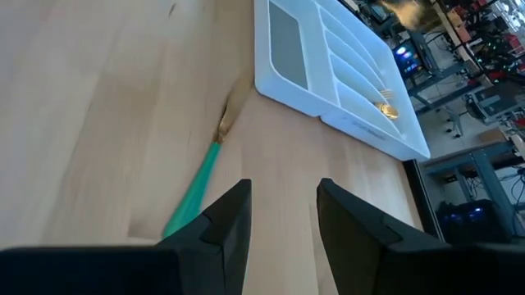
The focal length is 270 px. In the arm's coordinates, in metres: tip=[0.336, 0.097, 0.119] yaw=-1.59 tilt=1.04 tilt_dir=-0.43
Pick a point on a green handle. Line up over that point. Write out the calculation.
Green handle: at (186, 212)
Where the gripper would land: (174, 247)
Error right in the picture ≈ 0.004 m
Error up in the picture ≈ 0.029 m
Picture right, in the arm's axes = (cos(yaw), sin(yaw)) = (cos(-1.59), sin(-1.59)) = (-0.019, -1.000)
Picture up, in the arm's axes = (-sin(yaw), cos(yaw)) = (1.000, -0.019)
Move = error right × picture right + error up × picture up = 0.004 × (-0.019, -1.000) + 0.029 × (1.000, -0.019) = (0.029, -0.005) m
Target = tip + move = (0.336, 0.097) + (0.029, -0.005) = (0.365, 0.092) m
Distance to move = √(0.029² + (-0.005)²) = 0.029 m
Lined up to begin with (within 0.02 m)? 0.029 ≥ 0.02, so no
